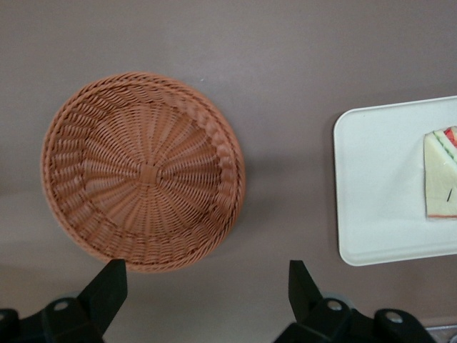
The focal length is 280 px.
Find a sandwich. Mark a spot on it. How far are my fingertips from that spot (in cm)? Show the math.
Where the fingertips would meet: pixel (209, 264), depth ≈ 16.3 cm
Sandwich: pixel (443, 175), depth ≈ 41.4 cm
Forward = object depth - fingertip depth = 41.4 - 16.3 = 25.1 cm
Right of the fingertips ≈ 33.2 cm
Down from the fingertips ≈ -5.2 cm
Straight-line distance = √(forward² + right² + down²) = √(25.1² + 33.2² + (-5.2)²) = 41.9 cm
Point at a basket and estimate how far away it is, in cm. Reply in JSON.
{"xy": [143, 172], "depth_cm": 43.4}
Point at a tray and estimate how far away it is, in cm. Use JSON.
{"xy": [371, 192], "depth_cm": 45.6}
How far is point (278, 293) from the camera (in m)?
0.498
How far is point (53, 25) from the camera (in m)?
0.400
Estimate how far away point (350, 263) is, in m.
0.474
